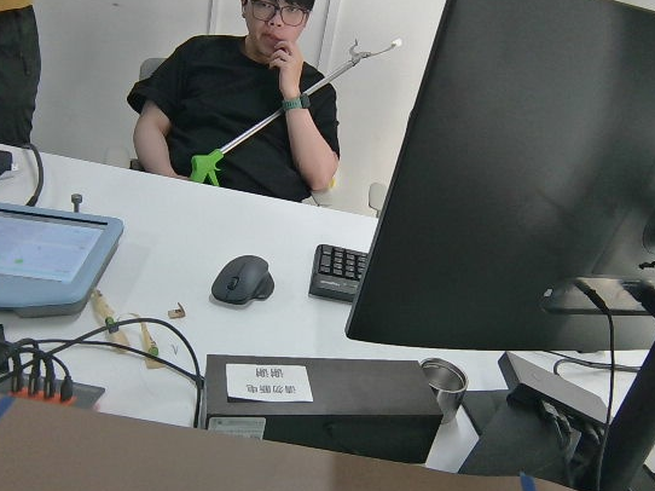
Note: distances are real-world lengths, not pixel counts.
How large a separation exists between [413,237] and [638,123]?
0.636 ft

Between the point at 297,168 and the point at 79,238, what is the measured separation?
2.507 feet

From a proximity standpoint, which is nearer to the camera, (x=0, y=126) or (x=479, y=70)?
(x=479, y=70)

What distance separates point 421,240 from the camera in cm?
45.4

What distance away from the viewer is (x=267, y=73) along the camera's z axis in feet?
4.784

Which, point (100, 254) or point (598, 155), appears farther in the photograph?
point (100, 254)

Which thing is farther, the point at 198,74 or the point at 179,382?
the point at 198,74

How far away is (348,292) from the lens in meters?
0.800

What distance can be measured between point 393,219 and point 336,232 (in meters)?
0.554

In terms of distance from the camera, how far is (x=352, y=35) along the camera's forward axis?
2.091 meters

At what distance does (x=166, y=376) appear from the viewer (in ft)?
2.000

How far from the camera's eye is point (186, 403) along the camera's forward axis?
583 mm

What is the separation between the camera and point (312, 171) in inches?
57.00

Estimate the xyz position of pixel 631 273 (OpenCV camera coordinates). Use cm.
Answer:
(28.3, 2.6, 51.7)

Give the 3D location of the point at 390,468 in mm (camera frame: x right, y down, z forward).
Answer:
(48, 170, 426)

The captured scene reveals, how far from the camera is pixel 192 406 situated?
1.901 feet

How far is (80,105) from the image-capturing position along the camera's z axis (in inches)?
87.72

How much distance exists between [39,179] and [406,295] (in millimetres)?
698

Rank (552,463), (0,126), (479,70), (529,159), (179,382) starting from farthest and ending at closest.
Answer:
(0,126) → (179,382) → (552,463) → (529,159) → (479,70)

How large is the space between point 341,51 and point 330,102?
26.80 inches

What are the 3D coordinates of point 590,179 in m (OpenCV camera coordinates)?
(0.212, -0.053, 0.449)

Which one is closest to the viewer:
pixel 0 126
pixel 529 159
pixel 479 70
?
pixel 479 70

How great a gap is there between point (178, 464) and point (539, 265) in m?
0.335
